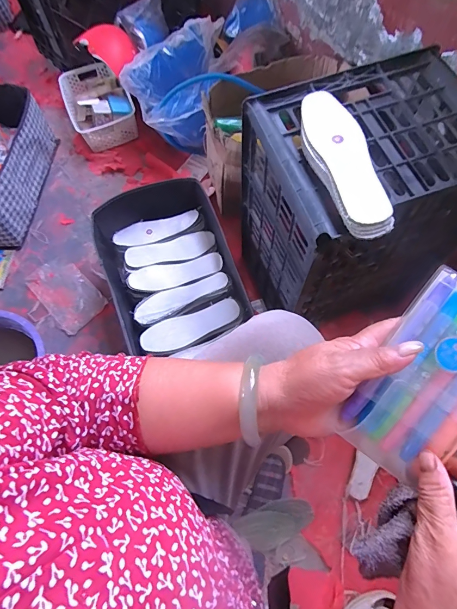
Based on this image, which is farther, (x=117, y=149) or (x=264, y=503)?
(x=117, y=149)

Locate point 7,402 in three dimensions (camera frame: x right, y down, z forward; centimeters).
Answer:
(-15.1, 6.7, 24.0)

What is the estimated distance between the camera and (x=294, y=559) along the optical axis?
0.70 meters

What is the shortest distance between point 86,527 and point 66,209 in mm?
1037

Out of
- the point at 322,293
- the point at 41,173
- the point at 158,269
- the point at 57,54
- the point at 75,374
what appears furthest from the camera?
the point at 57,54

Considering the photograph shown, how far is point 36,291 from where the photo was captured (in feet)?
3.12

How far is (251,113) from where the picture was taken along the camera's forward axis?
21.07 inches

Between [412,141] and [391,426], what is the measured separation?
1.411 ft

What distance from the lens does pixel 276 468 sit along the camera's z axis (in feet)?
2.47

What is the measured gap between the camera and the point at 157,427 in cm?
28.6

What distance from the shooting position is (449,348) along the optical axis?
0.26 metres

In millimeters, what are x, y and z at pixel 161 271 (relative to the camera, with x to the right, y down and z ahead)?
(-163, -81, 857)

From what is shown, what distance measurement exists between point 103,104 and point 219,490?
44.88 inches

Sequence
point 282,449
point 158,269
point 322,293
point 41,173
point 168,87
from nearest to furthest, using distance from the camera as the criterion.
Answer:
point 322,293
point 282,449
point 158,269
point 168,87
point 41,173

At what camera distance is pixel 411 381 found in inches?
10.69

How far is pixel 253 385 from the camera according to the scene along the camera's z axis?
0.28 m

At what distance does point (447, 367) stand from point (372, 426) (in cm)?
7.1

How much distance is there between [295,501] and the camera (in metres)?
0.73

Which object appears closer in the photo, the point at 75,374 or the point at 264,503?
the point at 75,374

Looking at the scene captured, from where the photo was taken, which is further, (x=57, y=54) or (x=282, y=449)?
(x=57, y=54)

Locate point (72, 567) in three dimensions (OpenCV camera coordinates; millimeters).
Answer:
(-80, 135, 181)

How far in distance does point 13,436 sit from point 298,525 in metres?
0.69

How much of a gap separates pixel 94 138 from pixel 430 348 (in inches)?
44.79
